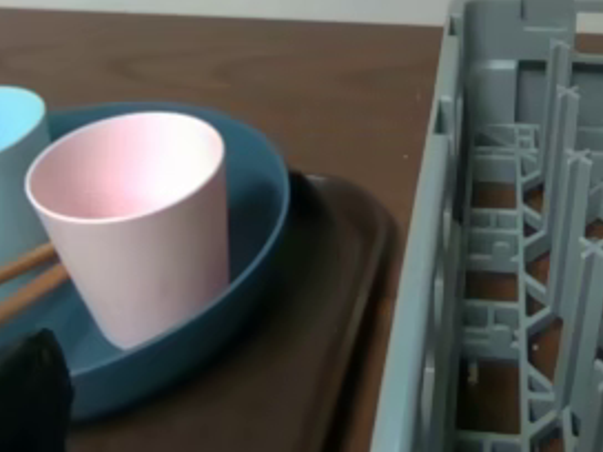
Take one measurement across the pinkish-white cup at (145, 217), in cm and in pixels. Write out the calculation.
Physical size ≈ 6.5 cm
Endpoints: (63, 259), (223, 179)
Size in the image = √((223 − 63)² + (259 − 179)²) = 179 px
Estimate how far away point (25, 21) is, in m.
0.640
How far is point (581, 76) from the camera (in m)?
0.419
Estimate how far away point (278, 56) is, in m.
0.568
